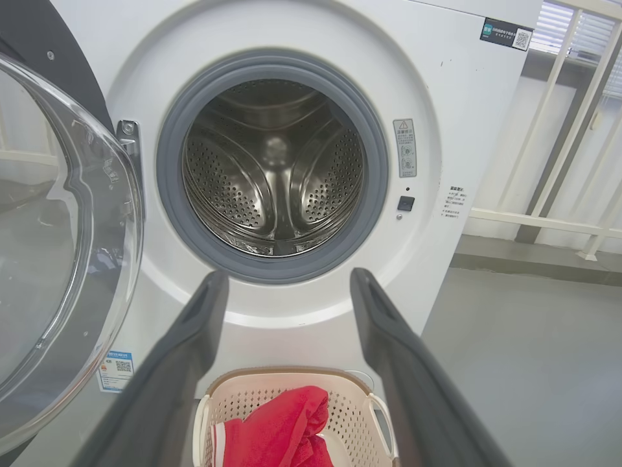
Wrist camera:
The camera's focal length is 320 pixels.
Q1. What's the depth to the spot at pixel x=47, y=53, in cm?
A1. 26.7 cm.

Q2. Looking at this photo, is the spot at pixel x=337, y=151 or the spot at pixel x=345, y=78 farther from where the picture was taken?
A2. The spot at pixel x=337, y=151.

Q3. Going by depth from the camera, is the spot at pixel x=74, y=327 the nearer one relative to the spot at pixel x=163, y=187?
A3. Yes.

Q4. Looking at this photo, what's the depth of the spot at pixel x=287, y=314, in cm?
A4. 56.3 cm.

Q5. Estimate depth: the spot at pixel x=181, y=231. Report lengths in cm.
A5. 48.4 cm.

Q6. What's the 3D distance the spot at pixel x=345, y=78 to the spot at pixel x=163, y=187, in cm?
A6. 29.7 cm.

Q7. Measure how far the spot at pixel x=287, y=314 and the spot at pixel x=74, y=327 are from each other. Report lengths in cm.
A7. 33.4 cm.

